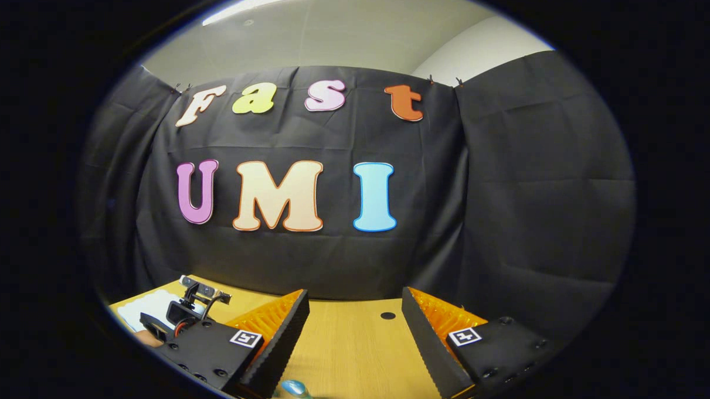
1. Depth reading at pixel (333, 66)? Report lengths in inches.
It's about 34.1 inches away.
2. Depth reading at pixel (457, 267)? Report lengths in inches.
Around 32.4 inches.
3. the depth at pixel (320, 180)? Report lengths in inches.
29.7 inches.
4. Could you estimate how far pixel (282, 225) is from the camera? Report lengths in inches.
Somewhere near 27.6 inches.
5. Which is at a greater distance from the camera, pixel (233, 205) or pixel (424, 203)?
Pixel (424, 203) is the more distant one.
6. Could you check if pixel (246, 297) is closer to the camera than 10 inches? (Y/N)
N
